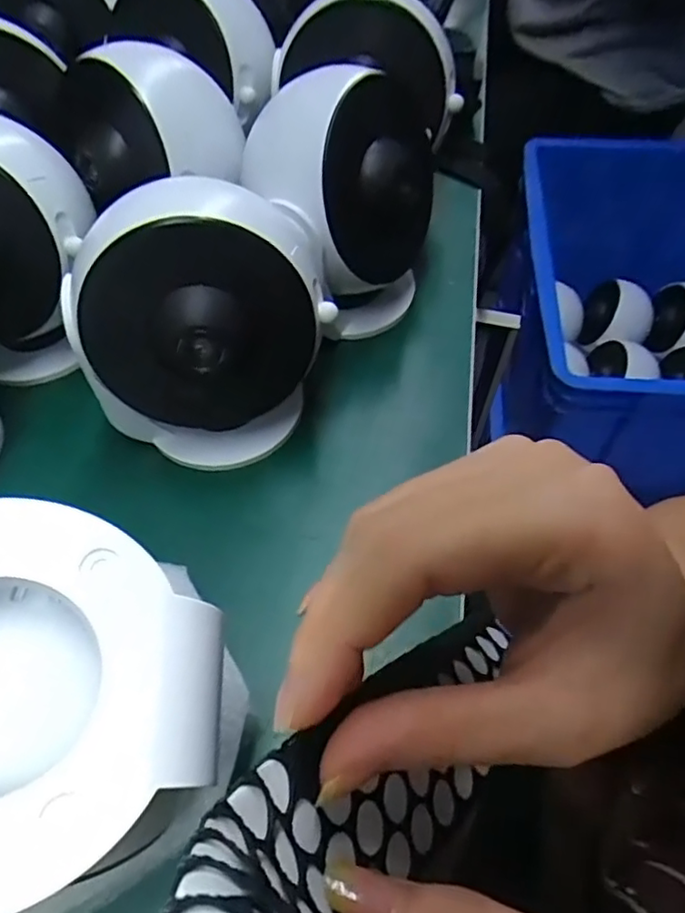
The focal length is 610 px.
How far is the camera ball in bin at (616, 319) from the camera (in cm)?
90.5
